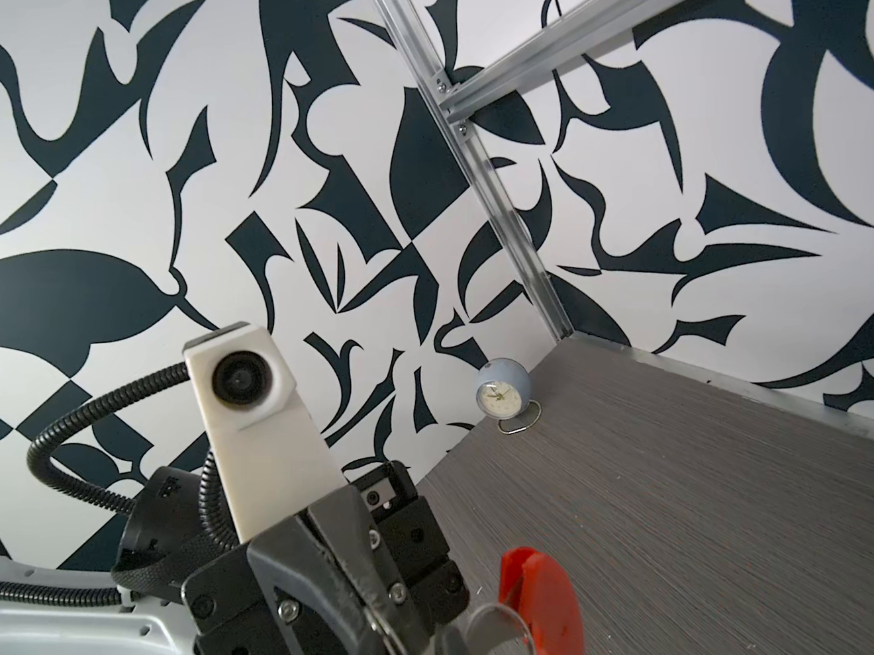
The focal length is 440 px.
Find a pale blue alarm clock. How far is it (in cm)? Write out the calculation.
Pixel: (504, 394)
Opposite edges: (478, 406), (531, 386)
Size in pixels = sqrt((531 - 478)^2 + (406 - 386)^2) = 57 px
Real size ≈ 8.6 cm
Distance = focal length * real size / size in pixels = 440 * 8.6 / 57 = 66.4 cm
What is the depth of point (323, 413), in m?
0.748
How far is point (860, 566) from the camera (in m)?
0.356
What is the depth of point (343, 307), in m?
0.710
